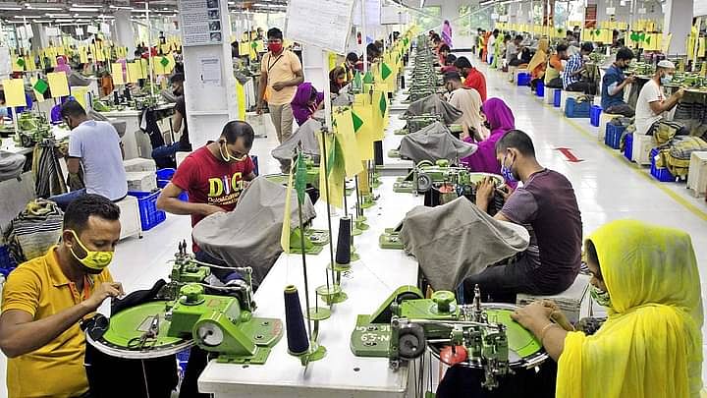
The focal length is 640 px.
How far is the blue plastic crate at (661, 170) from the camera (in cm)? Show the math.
Edges: (653, 148), (670, 182)
Actual size ≈ 42.9 cm
Apparent size = √((670 - 653)² + (182 - 148)²) = 38 px
Depth = focal length × actual size / apparent size = 640 × 42.9 / 38 = 722.5 cm
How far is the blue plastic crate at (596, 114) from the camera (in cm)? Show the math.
Edges: (597, 105), (593, 126)
Actual size ≈ 35.9 cm
Apparent size = √((597 - 593)² + (126 - 105)²) = 21 px
Depth = focal length × actual size / apparent size = 640 × 35.9 / 21 = 1094.1 cm
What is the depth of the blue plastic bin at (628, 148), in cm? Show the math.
Edges: (630, 133), (629, 160)
Actual size ≈ 35.9 cm
Apparent size = √((630 - 629)² + (160 - 133)²) = 27 px
Depth = focal length × actual size / apparent size = 640 × 35.9 / 27 = 851.0 cm
